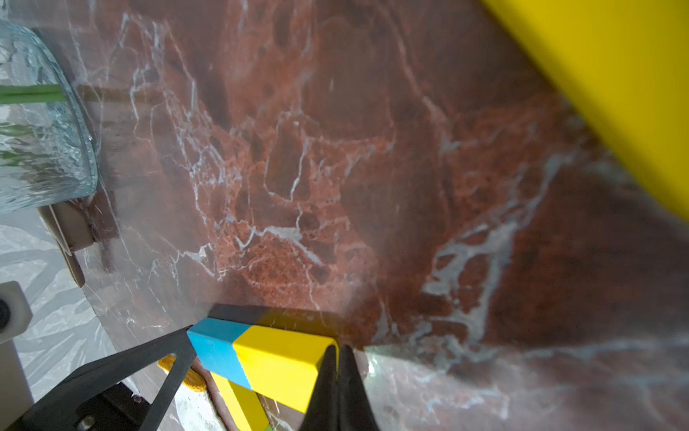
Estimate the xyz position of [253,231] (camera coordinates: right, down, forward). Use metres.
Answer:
(-0.038, 0.006, 0.110)

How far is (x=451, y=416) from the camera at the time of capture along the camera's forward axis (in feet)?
0.276

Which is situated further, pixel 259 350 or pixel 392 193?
pixel 259 350

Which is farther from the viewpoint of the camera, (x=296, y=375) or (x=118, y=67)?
(x=118, y=67)

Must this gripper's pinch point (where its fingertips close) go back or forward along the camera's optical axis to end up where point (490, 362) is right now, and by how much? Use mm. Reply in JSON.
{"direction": "back", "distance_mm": 25}

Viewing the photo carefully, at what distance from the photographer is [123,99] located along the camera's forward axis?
13.5 cm

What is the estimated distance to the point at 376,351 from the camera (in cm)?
9.3

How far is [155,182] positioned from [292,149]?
116mm

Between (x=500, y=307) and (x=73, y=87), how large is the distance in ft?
0.883

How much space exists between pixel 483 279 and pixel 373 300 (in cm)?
3.6

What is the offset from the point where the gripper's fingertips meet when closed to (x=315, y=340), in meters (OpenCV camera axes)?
(-0.010, 0.000, 0.011)

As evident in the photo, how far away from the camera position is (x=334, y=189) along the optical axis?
79 mm

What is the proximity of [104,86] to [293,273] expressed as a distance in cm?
15.6

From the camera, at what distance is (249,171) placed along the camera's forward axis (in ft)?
0.323

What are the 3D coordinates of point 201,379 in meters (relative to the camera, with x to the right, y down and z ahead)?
(-0.129, 0.144, 0.230)

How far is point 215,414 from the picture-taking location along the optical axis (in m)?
0.238

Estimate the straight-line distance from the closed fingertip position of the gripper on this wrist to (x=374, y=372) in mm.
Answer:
17

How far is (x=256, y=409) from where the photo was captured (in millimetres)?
168

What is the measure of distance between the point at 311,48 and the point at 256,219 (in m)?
0.066

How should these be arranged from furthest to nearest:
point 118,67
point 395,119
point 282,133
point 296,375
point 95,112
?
point 95,112 → point 118,67 → point 296,375 → point 282,133 → point 395,119

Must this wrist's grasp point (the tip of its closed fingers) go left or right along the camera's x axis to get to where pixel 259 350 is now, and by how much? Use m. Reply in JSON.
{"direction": "left", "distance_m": 0.037}

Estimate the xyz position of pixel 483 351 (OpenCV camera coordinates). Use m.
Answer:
(0.043, 0.036, 0.070)

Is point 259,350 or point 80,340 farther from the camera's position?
point 80,340

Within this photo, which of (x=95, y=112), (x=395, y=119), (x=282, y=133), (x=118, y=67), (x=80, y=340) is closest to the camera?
(x=395, y=119)

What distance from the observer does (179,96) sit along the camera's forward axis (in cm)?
10.7

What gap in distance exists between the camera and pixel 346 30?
6.1 cm

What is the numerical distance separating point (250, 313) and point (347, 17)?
13.5 centimetres
